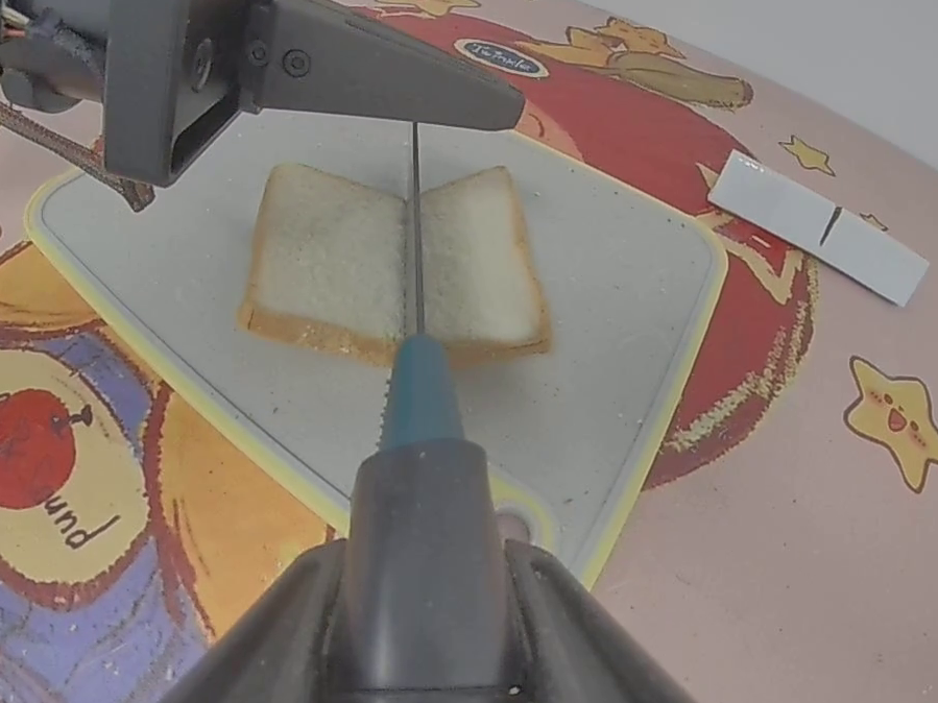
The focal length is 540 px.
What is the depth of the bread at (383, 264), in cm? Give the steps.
True size ≈ 9.9 cm
Endpoints: (250, 262), (536, 268)
Size in pixels = sqrt((536 - 250)^2 + (268 - 262)^2) = 286 px
Distance from the camera = focal length * true size / size in pixels = 540 * 9.9 / 286 = 18.7 cm
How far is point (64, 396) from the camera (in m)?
0.15
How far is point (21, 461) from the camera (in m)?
0.14
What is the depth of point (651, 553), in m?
0.14
